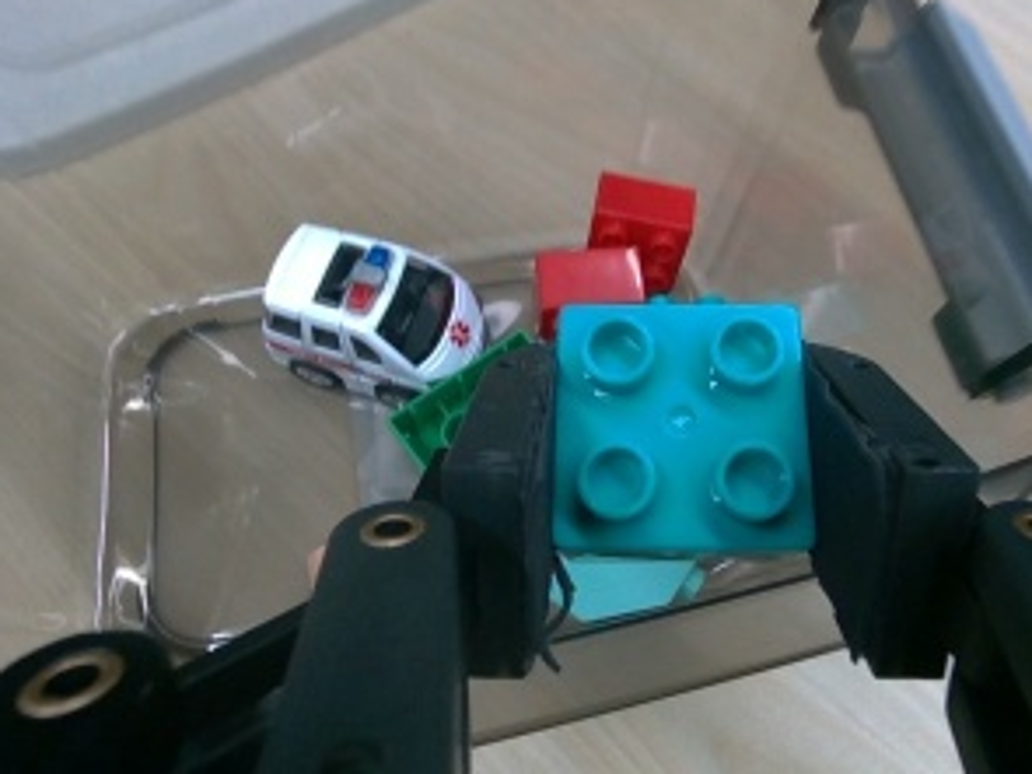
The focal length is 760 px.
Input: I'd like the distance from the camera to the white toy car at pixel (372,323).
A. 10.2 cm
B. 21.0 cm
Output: B.
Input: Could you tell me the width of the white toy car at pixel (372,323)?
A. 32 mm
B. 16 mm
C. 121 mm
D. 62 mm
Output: D.
